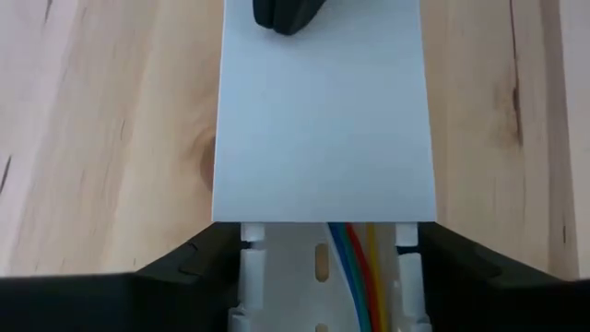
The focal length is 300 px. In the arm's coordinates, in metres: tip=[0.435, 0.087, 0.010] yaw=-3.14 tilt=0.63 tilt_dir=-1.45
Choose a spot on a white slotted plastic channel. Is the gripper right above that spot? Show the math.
White slotted plastic channel: at (295, 286)
Where the gripper would land: (325, 220)
Offset right in the image ≈ -0.011 m
Offset up in the image ≈ -0.023 m
Image right, in the arm's axes = (cos(yaw), sin(yaw)) = (cos(-3.14), sin(-3.14)) = (-1.000, -0.002)
Image up, in the arm's axes = (-sin(yaw), cos(yaw)) = (0.002, -1.000)
Move = offset right · image right + offset up · image up = -0.011 · (-1.000, -0.002) + (-0.023) · (0.002, -1.000) = (0.011, 0.023) m
Goal = tip + move = (0.435, 0.087) + (0.011, 0.023) = (0.446, 0.110) m
Distance to move = √(0.011² + 0.023²) = 0.025 m
Lined up (within 0.02 m)? 0.025 ≥ 0.02, so no
